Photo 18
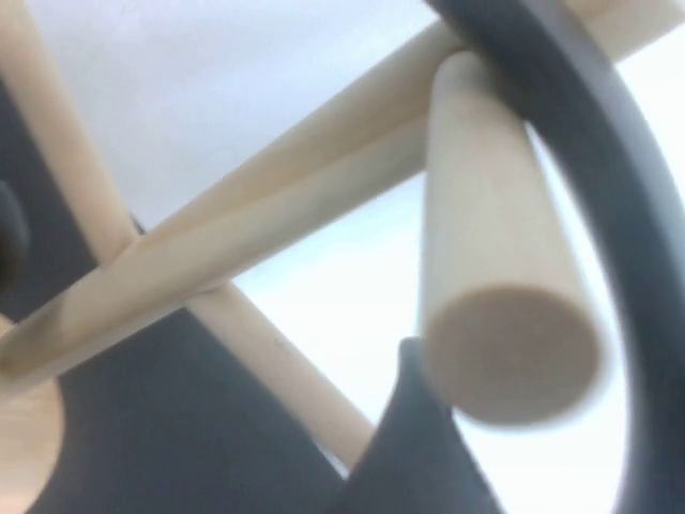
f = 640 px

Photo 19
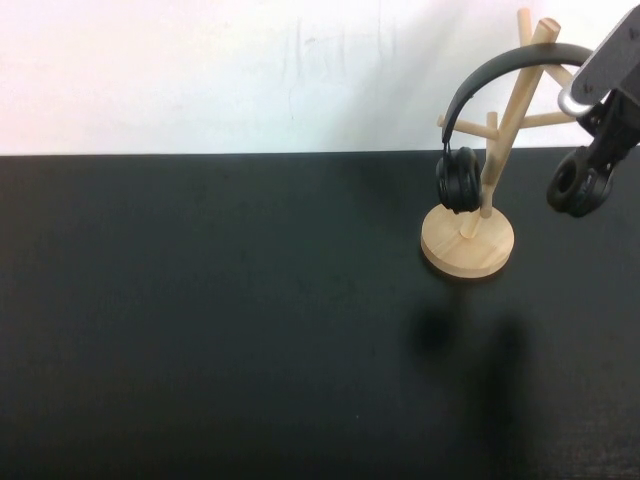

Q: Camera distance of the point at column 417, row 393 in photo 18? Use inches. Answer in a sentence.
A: The depth is 4 inches.
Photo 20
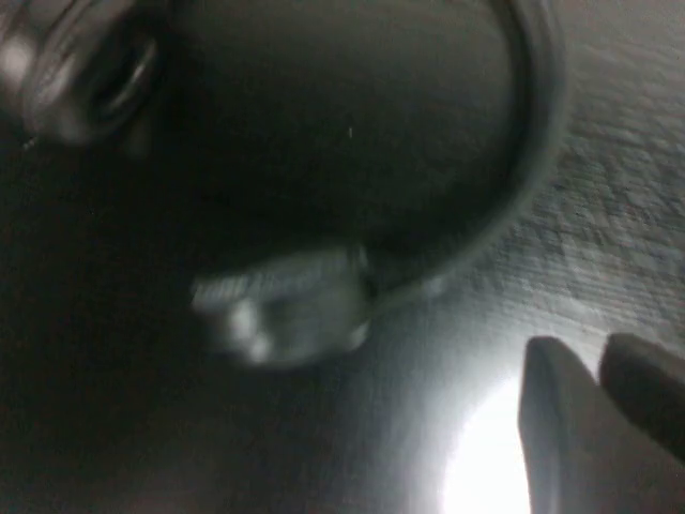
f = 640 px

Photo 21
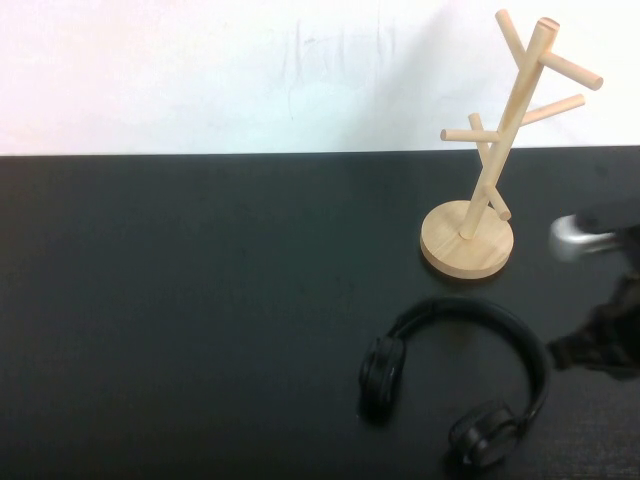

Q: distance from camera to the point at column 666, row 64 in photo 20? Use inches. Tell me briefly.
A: Depth: 11 inches.
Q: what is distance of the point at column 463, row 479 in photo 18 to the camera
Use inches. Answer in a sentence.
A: I'd say 3 inches.
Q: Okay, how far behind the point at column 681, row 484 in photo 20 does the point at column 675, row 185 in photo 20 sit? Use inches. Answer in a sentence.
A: It's 8 inches deeper.
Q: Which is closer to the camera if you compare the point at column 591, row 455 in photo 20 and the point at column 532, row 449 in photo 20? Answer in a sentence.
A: That would be the point at column 591, row 455 in photo 20.
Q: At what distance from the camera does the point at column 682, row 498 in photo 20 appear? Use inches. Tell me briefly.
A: About 3 inches from the camera.
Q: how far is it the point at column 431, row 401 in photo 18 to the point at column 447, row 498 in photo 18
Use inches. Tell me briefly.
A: About 1 inch apart.
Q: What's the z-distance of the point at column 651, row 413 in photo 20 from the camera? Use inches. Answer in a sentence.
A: The camera is 4 inches from the point at column 651, row 413 in photo 20.
